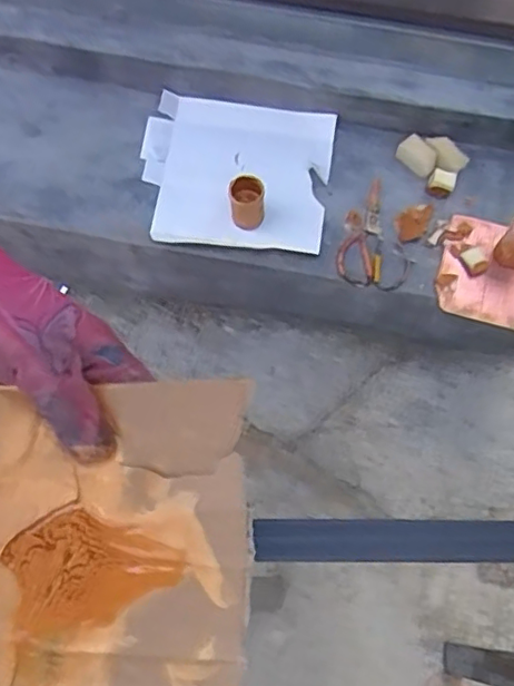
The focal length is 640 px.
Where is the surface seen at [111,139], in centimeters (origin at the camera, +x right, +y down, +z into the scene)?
(-24.4, -34.0, 108.2)

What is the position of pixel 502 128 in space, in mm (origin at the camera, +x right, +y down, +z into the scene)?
(407, -355, 1074)

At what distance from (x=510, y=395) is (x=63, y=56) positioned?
981 millimetres

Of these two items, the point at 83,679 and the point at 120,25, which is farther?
the point at 120,25

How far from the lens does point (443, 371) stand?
1.195 m

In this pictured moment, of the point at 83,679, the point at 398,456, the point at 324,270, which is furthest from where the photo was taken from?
the point at 398,456

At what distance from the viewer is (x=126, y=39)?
1.066m

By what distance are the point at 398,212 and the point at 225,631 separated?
0.907 meters

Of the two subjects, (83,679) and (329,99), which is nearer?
(83,679)

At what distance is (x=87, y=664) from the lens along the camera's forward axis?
263 millimetres

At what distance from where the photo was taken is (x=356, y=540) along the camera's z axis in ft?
1.292

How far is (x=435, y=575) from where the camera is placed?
1.081 m

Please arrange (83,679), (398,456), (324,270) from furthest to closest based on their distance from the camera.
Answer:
(398,456), (324,270), (83,679)

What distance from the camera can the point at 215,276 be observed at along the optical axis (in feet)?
3.601

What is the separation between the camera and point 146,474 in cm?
29.2

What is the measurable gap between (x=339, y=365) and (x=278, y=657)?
1.679 ft

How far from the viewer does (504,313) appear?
101.4 centimetres

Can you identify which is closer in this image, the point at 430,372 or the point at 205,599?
the point at 205,599

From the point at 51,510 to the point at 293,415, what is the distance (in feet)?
2.894

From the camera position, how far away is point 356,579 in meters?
1.067

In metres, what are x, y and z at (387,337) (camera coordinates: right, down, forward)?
(0.240, -0.009, 1.174)

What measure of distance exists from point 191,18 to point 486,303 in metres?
0.658

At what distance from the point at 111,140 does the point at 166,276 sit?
0.241m
